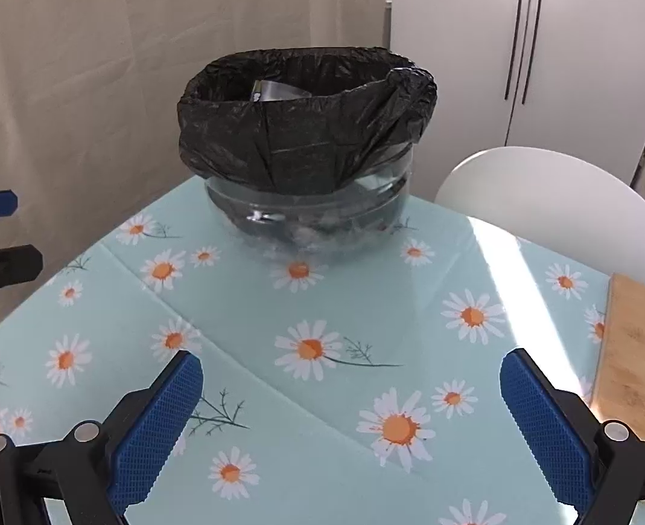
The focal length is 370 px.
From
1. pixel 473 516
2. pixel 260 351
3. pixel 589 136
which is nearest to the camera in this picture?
pixel 473 516

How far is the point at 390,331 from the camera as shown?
0.332m

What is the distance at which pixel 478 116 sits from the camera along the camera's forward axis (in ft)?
3.887

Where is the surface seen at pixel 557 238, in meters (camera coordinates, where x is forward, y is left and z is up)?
(0.423, -0.313, 0.030)

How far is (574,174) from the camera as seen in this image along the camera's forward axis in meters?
0.419

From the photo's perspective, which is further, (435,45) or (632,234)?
(435,45)

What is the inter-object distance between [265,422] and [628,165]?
1326mm

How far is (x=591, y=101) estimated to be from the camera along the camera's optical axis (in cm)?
88.1

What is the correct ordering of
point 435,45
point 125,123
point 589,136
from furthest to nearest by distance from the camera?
point 435,45 → point 589,136 → point 125,123

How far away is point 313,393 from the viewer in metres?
0.291

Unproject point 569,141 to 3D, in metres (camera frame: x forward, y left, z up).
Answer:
(1.013, -0.840, 0.411)

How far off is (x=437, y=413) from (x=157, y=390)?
244 millimetres

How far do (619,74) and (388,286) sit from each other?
1112mm

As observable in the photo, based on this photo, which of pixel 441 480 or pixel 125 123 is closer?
pixel 441 480

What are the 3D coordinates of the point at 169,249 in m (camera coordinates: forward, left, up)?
(0.431, 0.189, 0.015)

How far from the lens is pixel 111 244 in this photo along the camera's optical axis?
44.4cm

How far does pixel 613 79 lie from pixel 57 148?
1449 millimetres

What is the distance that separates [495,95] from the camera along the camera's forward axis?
43.13 inches

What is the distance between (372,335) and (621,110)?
3.831ft

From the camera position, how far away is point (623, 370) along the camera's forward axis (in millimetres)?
249

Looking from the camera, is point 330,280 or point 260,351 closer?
point 260,351

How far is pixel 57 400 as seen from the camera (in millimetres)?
280

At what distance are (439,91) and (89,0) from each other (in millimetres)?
1173
